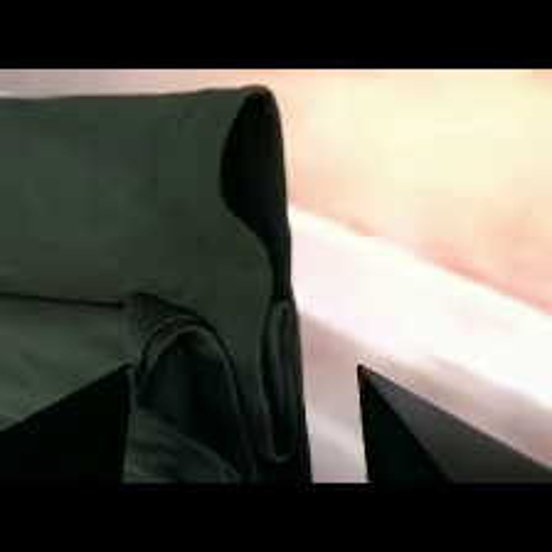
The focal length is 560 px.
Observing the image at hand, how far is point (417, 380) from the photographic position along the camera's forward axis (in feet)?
0.64

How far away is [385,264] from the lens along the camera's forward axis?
18.9 cm

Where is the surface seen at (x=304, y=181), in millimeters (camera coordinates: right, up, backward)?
(22, 43, -192)

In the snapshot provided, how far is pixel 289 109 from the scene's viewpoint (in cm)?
18.7

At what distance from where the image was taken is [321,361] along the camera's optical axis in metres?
0.21

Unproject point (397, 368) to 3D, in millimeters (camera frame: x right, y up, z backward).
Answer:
(55, -22, -198)

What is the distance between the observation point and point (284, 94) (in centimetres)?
18.6

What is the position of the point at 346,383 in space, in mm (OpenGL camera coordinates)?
(39, -28, -208)

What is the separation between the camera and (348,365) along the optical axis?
0.20 meters

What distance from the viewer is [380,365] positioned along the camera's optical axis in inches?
7.88

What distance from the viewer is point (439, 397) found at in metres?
0.19

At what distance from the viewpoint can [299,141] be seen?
189 millimetres
